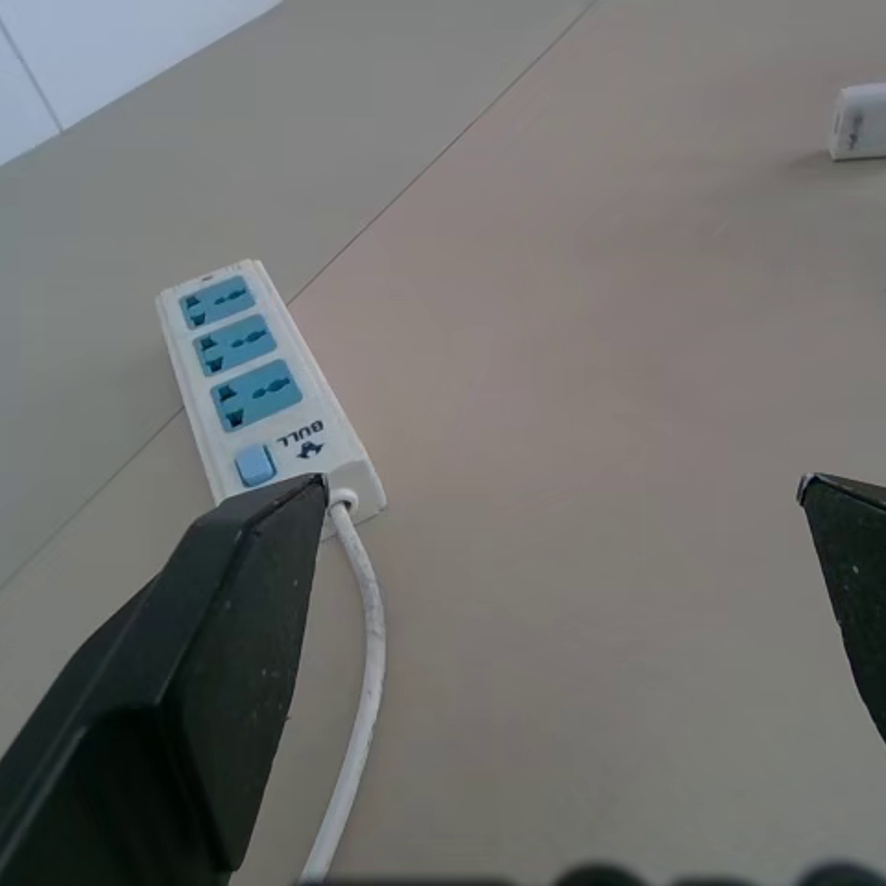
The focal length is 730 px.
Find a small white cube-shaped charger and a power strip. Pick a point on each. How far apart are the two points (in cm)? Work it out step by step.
Small white cube-shaped charger: pixel (881, 119), depth ≈ 38.4 cm
Power strip: pixel (268, 423), depth ≈ 26.6 cm
Difference in the image plane ≈ 33.3 cm
Depth difference = 38.4 - 26.6 = 11.8 cm
Distance = sqrt(difference in the image plane^2 + depth difference^2) = sqrt(33.3^2 + 11.8^2) = 35.3 cm
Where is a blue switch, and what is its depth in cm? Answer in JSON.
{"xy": [253, 460], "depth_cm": 25.1}
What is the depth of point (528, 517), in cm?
27.0
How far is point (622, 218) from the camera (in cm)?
39.2
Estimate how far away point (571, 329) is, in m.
0.337
